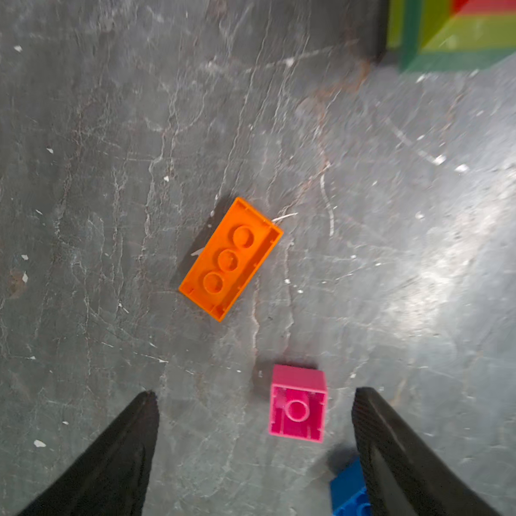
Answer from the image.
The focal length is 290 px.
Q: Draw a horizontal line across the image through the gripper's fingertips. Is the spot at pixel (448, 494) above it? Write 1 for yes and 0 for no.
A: 0
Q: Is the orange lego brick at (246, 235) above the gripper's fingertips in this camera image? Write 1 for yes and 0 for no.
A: 1
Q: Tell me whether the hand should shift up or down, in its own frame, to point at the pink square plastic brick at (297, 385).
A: down
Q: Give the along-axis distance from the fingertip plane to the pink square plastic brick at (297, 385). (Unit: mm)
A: 50 mm
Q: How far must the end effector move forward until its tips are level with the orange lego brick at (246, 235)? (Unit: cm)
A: 8.8 cm
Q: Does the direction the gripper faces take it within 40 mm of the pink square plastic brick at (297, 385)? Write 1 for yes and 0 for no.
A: 0
